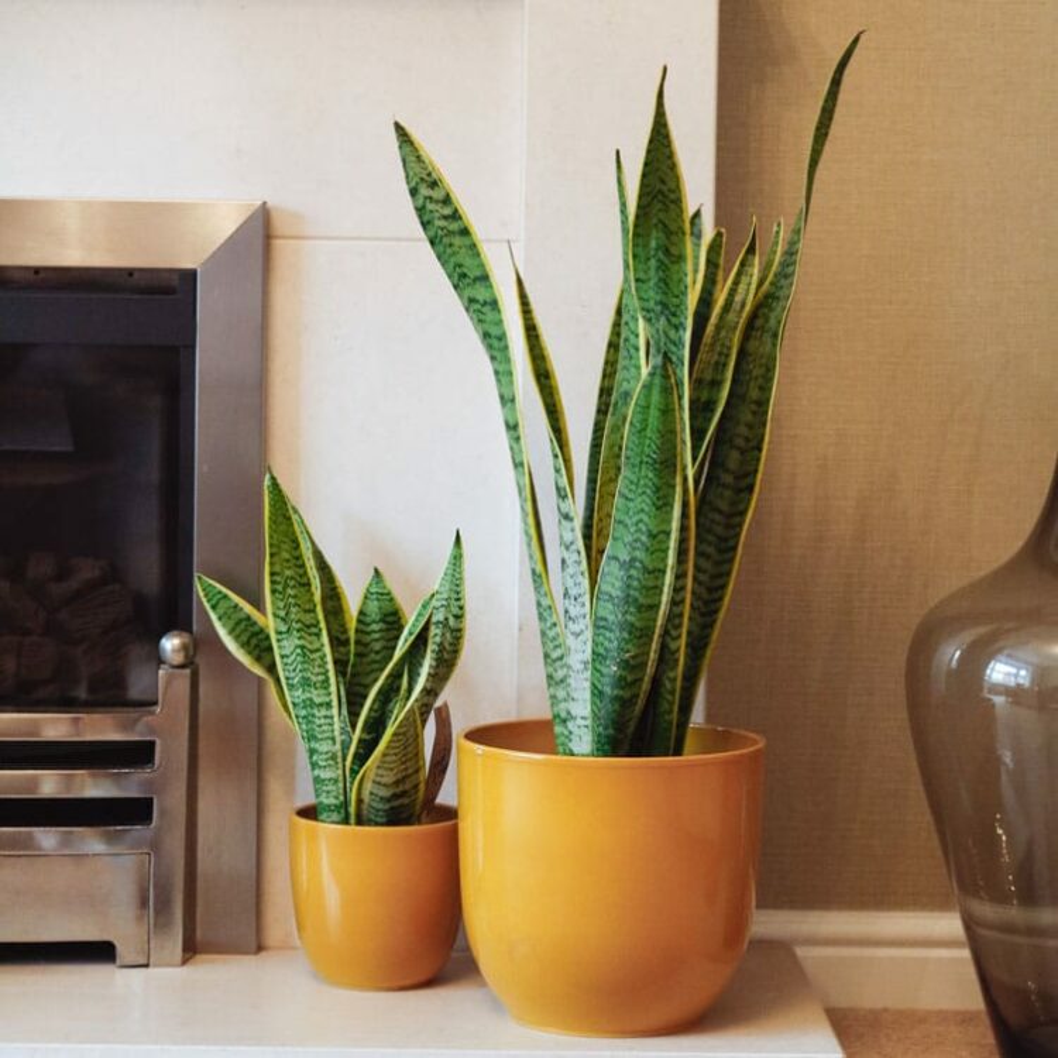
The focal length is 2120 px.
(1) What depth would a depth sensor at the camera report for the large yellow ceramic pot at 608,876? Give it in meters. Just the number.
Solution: 1.57
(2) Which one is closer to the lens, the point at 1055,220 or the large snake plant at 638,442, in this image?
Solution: large snake plant at 638,442
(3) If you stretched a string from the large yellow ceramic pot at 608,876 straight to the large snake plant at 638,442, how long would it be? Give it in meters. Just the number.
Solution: 0.32
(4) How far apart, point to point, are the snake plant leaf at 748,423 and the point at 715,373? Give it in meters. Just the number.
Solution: 0.05
